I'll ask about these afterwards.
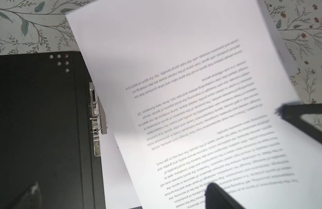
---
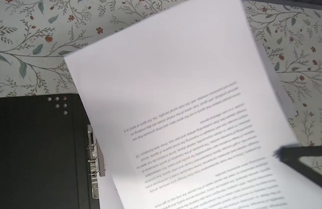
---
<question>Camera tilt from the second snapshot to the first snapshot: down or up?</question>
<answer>Down</answer>
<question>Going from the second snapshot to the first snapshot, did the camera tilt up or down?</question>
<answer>Down</answer>
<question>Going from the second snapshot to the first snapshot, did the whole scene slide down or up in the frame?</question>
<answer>Up</answer>
